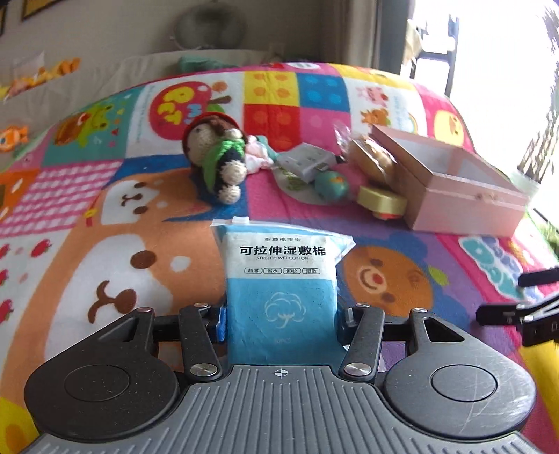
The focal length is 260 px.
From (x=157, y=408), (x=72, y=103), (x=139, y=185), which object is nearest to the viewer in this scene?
(x=157, y=408)

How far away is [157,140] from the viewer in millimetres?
375

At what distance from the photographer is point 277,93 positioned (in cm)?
41.7

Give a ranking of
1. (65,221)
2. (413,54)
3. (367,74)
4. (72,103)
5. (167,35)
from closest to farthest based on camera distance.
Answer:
(65,221)
(367,74)
(72,103)
(167,35)
(413,54)

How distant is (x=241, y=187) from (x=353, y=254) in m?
0.152

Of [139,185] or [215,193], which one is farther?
[139,185]

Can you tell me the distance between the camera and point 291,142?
0.420m

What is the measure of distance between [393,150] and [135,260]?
0.310 m

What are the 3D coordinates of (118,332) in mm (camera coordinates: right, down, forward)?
(-56, 35, 73)

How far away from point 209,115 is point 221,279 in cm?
20.3

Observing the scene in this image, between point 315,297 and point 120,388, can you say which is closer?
point 120,388

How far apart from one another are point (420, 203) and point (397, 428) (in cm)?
24.2

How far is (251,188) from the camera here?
29.9 centimetres

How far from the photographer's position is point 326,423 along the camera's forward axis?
0.043 m

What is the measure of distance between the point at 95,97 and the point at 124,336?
1181mm

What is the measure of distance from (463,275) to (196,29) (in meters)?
1.233

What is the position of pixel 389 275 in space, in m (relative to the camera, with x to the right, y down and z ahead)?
(0.090, 0.037, 0.201)

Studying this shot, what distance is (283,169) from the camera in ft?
1.139

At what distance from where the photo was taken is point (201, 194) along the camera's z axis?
0.278 m

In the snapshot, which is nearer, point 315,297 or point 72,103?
point 315,297

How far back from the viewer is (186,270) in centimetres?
18.7

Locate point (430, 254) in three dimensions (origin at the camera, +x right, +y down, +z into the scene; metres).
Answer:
(0.147, 0.023, 0.225)

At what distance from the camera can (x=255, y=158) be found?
314mm
